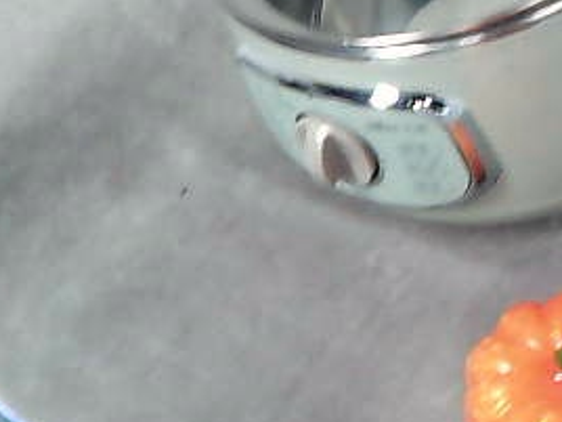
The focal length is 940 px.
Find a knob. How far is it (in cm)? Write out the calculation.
Location: (334, 154)
Endpoints: (296, 135), (376, 176)
Size in the image = sqrt((376 - 296)^2 + (176 - 135)^2) = 90 px
Actual size: about 3.7 cm
Distance = focal length * actual size / size in the image = 940 * 3.7 / 90 = 38.6 cm
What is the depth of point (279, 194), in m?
0.506
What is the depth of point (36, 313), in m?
0.527
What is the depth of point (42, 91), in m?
0.615
